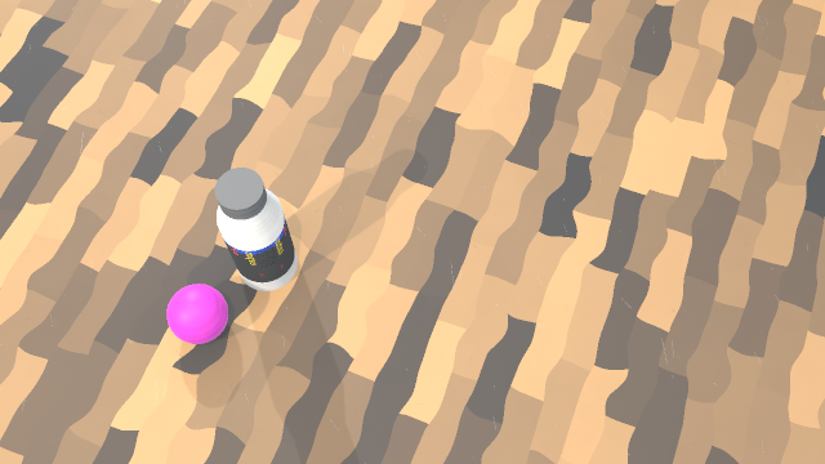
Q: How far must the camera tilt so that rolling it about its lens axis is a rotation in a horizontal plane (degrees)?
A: 27°
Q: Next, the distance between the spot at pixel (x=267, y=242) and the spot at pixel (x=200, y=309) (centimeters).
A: 6.5 cm
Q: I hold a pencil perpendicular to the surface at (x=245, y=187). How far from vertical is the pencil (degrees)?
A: 0°
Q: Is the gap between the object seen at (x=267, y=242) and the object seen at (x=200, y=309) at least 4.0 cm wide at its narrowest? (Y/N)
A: N
